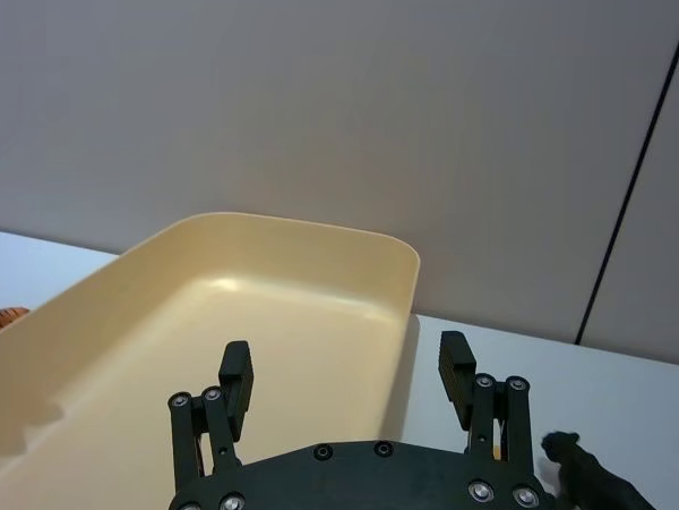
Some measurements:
- Which of pixel column 312, row 375 and the dark toy animal located at column 591, row 494 is at the front, depth-wise?
- the dark toy animal located at column 591, row 494
- If I'm looking through this camera, how far away is pixel column 369, row 201 in m?
- 0.436 m
- Depth estimate for the box located at column 258, row 312, please. In m, please.
- 0.456 m
- Is pixel column 264, row 200 or is pixel column 317, row 478 the farther one from the camera?
- pixel column 264, row 200
